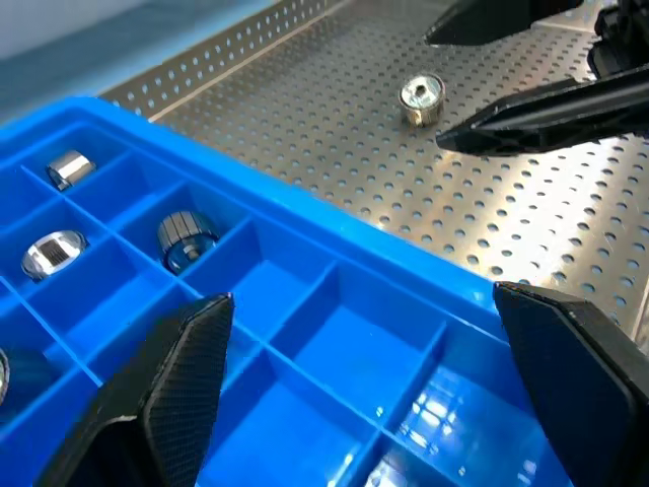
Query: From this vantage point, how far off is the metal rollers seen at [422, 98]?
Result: 35.1 centimetres
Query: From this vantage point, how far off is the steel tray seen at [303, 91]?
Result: 40.4 centimetres
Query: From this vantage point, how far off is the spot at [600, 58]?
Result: 16.9 centimetres
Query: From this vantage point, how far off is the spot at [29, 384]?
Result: 17.3 centimetres
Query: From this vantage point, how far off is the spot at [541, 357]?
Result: 8.2 centimetres
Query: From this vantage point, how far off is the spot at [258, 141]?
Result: 35.6 centimetres
